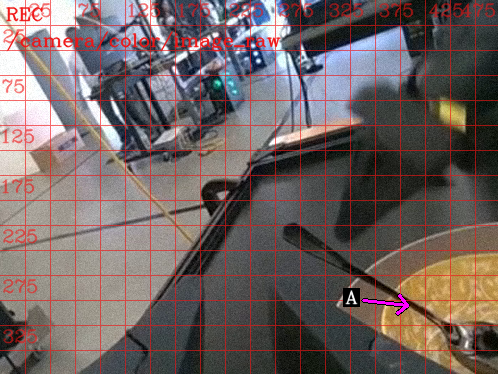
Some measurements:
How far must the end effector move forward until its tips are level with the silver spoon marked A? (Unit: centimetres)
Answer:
18.4 cm along the approach axis.
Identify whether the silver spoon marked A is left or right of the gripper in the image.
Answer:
The silver spoon marked A? right.
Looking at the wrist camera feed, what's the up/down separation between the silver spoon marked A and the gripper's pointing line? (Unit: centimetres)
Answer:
You need 11.0 cm down.
